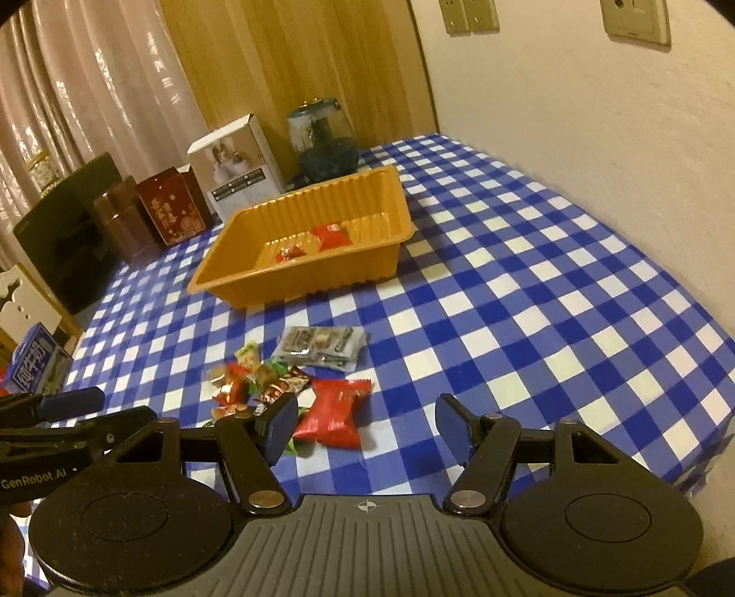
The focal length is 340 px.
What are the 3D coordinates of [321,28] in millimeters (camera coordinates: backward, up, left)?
(-523, 604, 97)

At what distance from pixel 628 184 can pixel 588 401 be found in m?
0.26

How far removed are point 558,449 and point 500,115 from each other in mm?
583

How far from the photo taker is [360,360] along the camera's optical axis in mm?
314

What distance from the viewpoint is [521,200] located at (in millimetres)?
440

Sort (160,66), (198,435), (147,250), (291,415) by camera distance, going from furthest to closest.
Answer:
(160,66) > (147,250) > (291,415) > (198,435)

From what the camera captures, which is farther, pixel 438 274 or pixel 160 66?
pixel 160 66

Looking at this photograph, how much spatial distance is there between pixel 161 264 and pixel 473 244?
59.2 centimetres

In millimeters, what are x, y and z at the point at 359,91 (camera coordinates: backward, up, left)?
(-641, 500, 19)

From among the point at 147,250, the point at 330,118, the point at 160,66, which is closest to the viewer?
the point at 330,118

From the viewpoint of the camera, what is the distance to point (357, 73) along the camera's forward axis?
612mm

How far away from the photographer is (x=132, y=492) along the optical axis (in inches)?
1.93

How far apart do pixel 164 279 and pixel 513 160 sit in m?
0.66

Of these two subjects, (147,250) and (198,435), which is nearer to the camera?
(198,435)

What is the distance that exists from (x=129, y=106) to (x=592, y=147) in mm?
1718

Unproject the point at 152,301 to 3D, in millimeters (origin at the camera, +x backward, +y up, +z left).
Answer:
(-517, 29, 376)

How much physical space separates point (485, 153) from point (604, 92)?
34.5 centimetres

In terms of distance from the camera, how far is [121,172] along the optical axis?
124.9cm

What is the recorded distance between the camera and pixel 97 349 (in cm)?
45.9

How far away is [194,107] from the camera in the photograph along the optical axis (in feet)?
3.82

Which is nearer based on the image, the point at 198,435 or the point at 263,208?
the point at 198,435

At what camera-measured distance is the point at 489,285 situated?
1.115 feet

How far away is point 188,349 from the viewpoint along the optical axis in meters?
0.40
